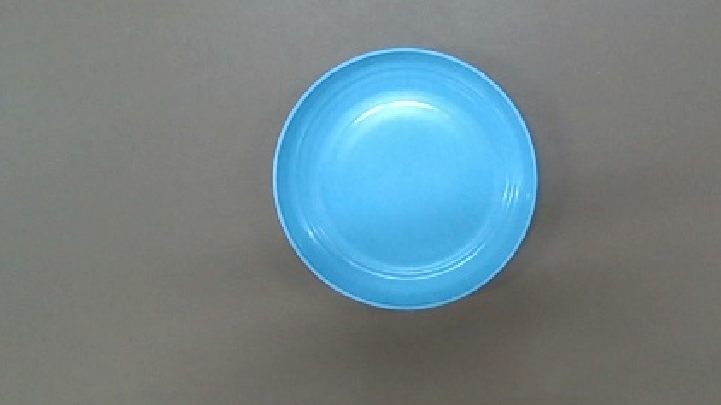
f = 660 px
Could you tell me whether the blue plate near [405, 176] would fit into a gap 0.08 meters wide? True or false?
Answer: False.
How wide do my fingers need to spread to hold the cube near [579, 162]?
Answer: Cube not visible.
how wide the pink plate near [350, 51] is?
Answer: Can't see any pink plate.
